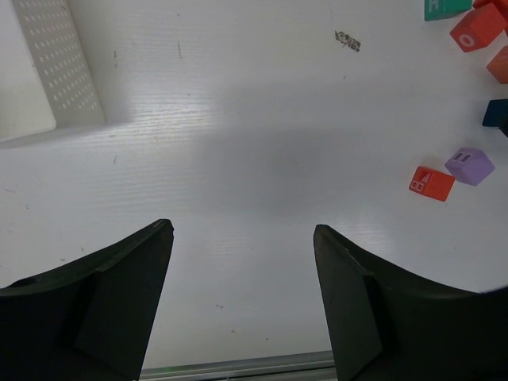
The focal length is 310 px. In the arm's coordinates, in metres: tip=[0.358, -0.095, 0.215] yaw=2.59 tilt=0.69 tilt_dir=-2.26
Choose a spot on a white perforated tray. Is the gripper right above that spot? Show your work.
White perforated tray: at (48, 93)
Going straight down, the gripper lands at: (229, 171)
Gap right in the image: about -0.134 m
Gap up in the image: about 0.071 m
Image right, in the arm's axes = (cos(yaw), sin(yaw)) = (cos(2.59), sin(2.59)) = (-0.852, 0.524)
Image up, in the arm's axes = (-sin(yaw), cos(yaw)) = (-0.524, -0.852)
Move = gap right * image right + gap up * image up = -0.134 * (-0.852, 0.524) + 0.071 * (-0.524, -0.852) = (0.077, -0.131) m
New position = tip + move = (0.358, -0.095) + (0.077, -0.131) = (0.435, -0.226) m
Distance to move = sqrt(0.077^2 + (-0.131)^2) = 0.152 m
Lined up (within 0.02 m)? 0.152 >= 0.02, so no
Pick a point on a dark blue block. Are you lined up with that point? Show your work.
Dark blue block: at (498, 107)
Going straight down, the gripper lands at: (229, 171)
Gap right in the image: about 0.302 m
Gap up in the image: about 0.073 m
Image right, in the arm's axes = (cos(yaw), sin(yaw)) = (cos(2.59), sin(2.59)) = (-0.852, 0.524)
Image up, in the arm's axes = (-sin(yaw), cos(yaw)) = (-0.524, -0.852)
Move = gap right * image right + gap up * image up = 0.302 * (-0.852, 0.524) + 0.073 * (-0.524, -0.852) = (-0.296, 0.096) m
New position = tip + move = (0.358, -0.095) + (-0.296, 0.096) = (0.062, 0.001) m
Distance to move = sqrt((-0.296)^2 + 0.096^2) = 0.311 m
Lined up (within 0.02 m)? 0.311 >= 0.02, so no
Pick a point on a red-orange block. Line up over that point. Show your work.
Red-orange block: at (431, 182)
Going straight down, the gripper lands at: (229, 171)
Gap right in the image: about 0.220 m
Gap up in the image: about -0.009 m
Image right, in the arm's axes = (cos(yaw), sin(yaw)) = (cos(2.59), sin(2.59)) = (-0.852, 0.524)
Image up, in the arm's axes = (-sin(yaw), cos(yaw)) = (-0.524, -0.852)
Move = gap right * image right + gap up * image up = 0.220 * (-0.852, 0.524) + (-0.009) * (-0.524, -0.852) = (-0.183, 0.123) m
New position = tip + move = (0.358, -0.095) + (-0.183, 0.123) = (0.175, 0.028) m
Distance to move = sqrt((-0.183)^2 + 0.123^2) = 0.220 m
Lined up to begin with (within 0.02 m)? 0.220 >= 0.02, so no
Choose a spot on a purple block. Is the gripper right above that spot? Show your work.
Purple block: at (470, 166)
Going straight down, the gripper lands at: (229, 171)
Gap right in the image: about 0.265 m
Gap up in the image: about 0.009 m
Image right, in the arm's axes = (cos(yaw), sin(yaw)) = (cos(2.59), sin(2.59)) = (-0.852, 0.524)
Image up, in the arm's axes = (-sin(yaw), cos(yaw)) = (-0.524, -0.852)
Move = gap right * image right + gap up * image up = 0.265 * (-0.852, 0.524) + 0.009 * (-0.524, -0.852) = (-0.230, 0.131) m
New position = tip + move = (0.358, -0.095) + (-0.230, 0.131) = (0.128, 0.036) m
Distance to move = sqrt((-0.230)^2 + 0.131^2) = 0.265 m
Lined up (within 0.02 m)? 0.265 >= 0.02, so no
